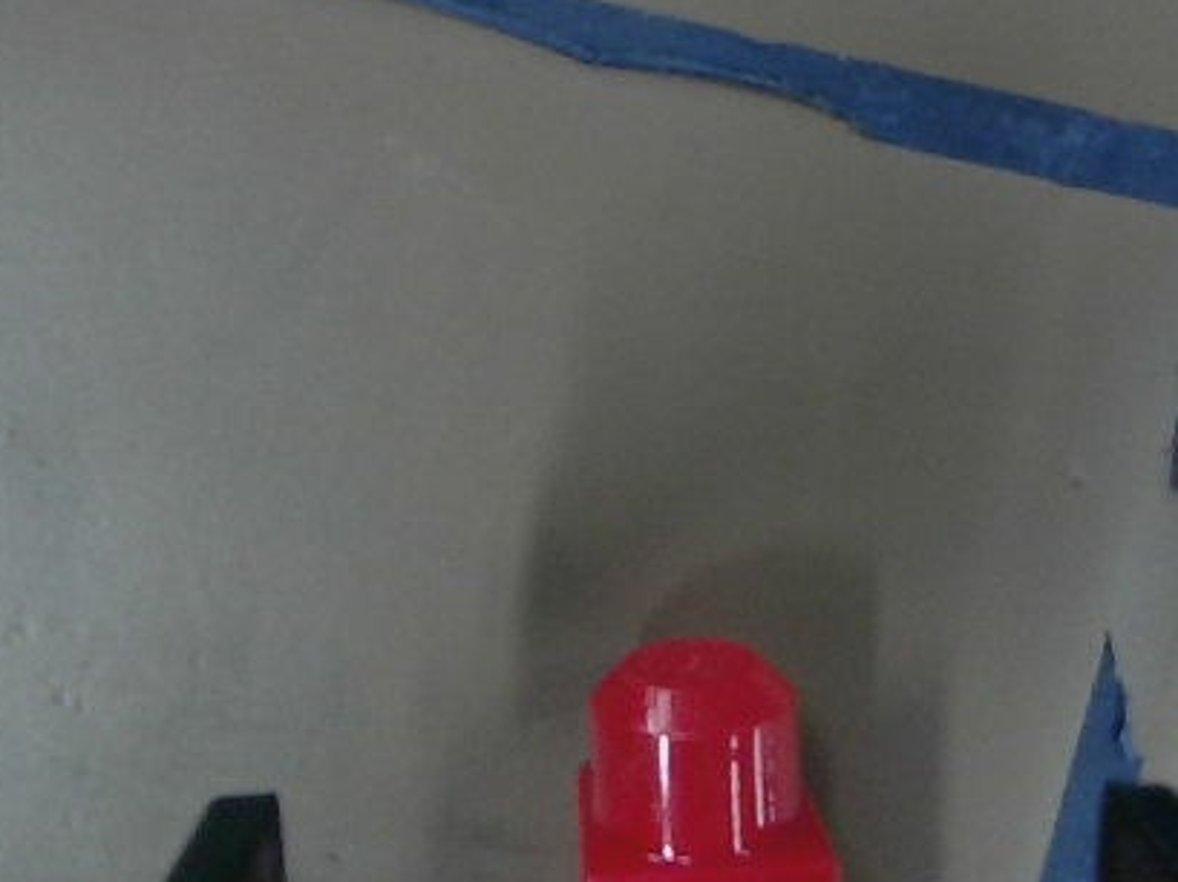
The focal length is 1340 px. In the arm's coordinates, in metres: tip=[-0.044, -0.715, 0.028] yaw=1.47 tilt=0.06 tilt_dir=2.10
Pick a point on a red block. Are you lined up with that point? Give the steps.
Red block: at (709, 857)
Going straight down, the gripper lands at: (682, 818)
Offset right in the picture ≈ 0.003 m
Offset up in the picture ≈ -0.004 m
Picture right, in the arm's axes = (cos(yaw), sin(yaw)) = (cos(1.47), sin(1.47)) = (0.101, 0.995)
Picture up, in the arm's axes = (-sin(yaw), cos(yaw)) = (-0.995, 0.101)
Move = offset right × picture right + offset up × picture up = 0.003 × (0.101, 0.995) + (-0.004) × (-0.995, 0.101) = (0.004, 0.003) m
Target = tip + move = (-0.044, -0.715) + (0.004, 0.003) = (-0.040, -0.712) m
Distance to move = √(0.004² + 0.003²) = 0.005 m
Lined up (within 0.02 m)? 0.005 < 0.02, so yes
